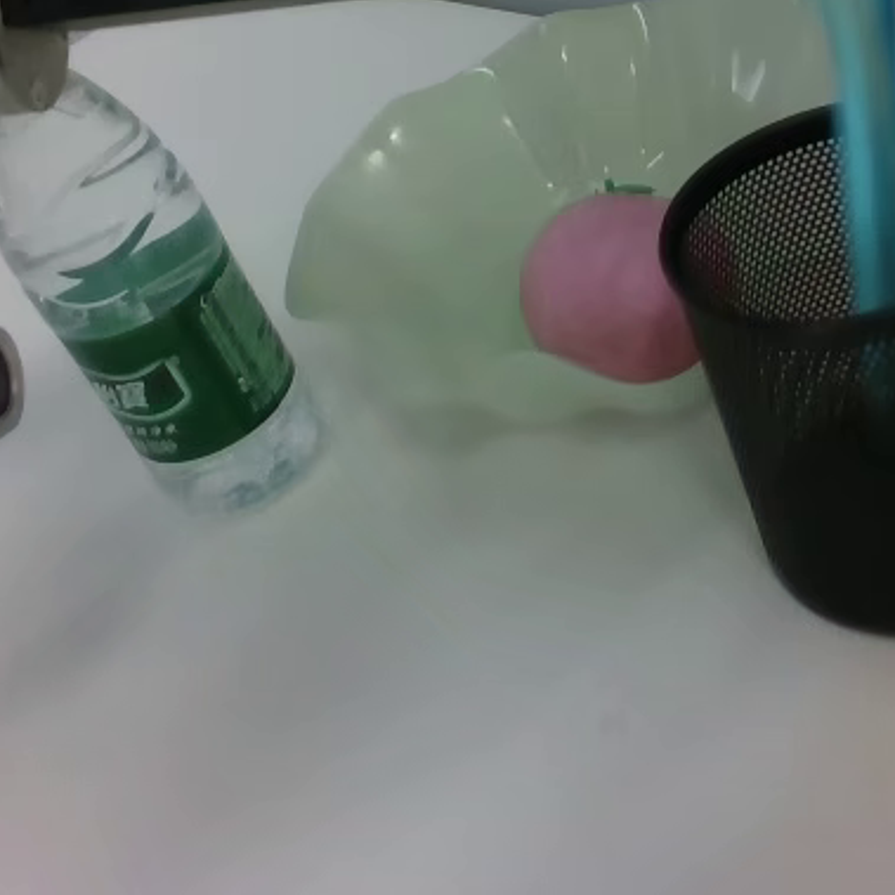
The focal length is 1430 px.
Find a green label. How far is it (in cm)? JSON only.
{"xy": [190, 381], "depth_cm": 43.6}
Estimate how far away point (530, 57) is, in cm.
54.4
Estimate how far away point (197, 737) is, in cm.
40.2
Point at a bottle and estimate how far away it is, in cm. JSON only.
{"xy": [107, 232], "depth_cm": 41.1}
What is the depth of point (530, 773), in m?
0.355
